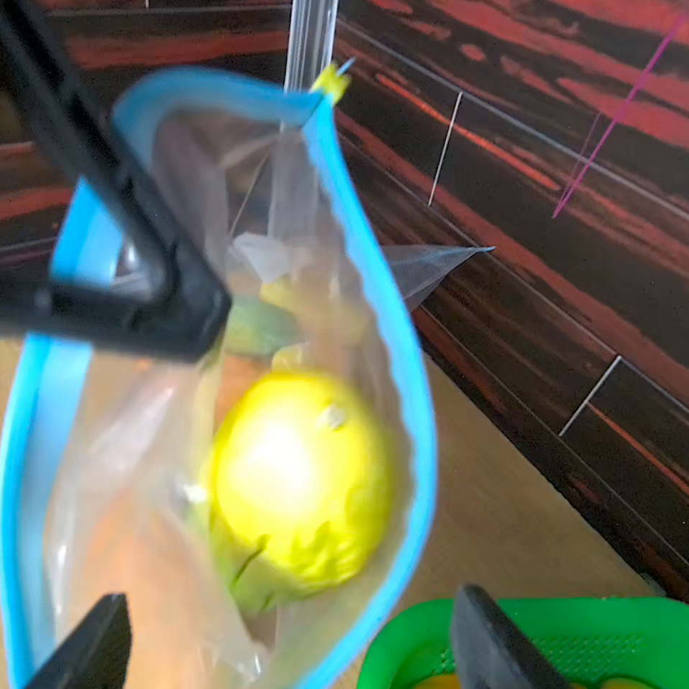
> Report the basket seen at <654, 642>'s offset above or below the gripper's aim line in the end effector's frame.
Go 21.3 cm down.
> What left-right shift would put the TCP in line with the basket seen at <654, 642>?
For the basket seen at <654, 642>: 24.1 cm right.
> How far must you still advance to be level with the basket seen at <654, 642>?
Still 13.7 cm.
